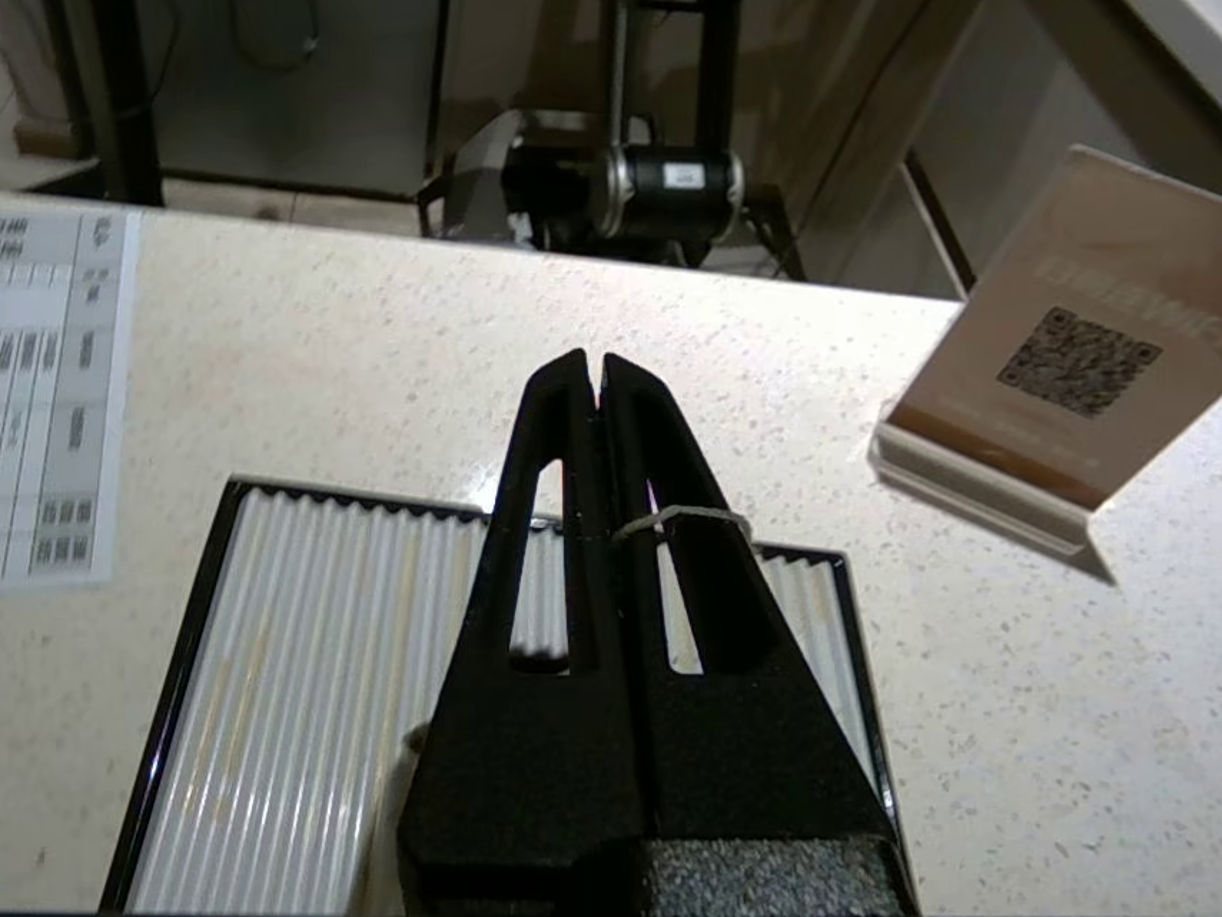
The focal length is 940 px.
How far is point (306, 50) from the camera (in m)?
1.701
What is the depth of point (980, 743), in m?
0.347
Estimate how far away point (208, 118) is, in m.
1.802
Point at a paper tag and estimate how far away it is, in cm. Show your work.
Position in the image: (1152, 282)
Edge pixels: (1003, 250), (1216, 398)
Size in pixels = √((1216 − 1003)² + (398 − 250)²) = 259 px
Actual size ≈ 10.1 cm
Distance from the camera = focal length × actual size / size in pixels = 940 × 10.1 / 259 = 36.7 cm
